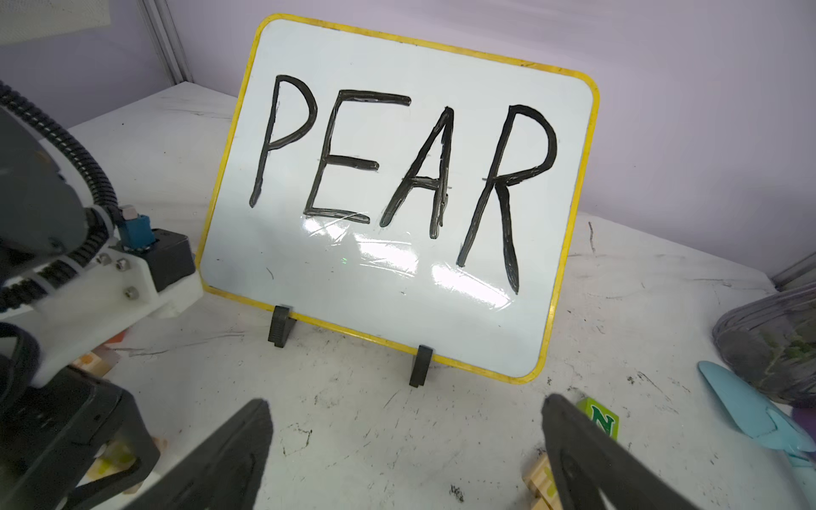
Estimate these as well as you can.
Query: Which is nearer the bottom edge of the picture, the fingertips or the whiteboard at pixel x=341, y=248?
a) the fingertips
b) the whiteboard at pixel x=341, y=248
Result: a
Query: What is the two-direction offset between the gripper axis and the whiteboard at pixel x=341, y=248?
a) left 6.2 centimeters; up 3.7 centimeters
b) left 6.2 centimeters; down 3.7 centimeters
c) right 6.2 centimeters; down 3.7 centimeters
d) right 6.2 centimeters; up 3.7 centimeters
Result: b
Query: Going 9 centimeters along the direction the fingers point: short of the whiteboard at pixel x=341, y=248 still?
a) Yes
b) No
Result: a
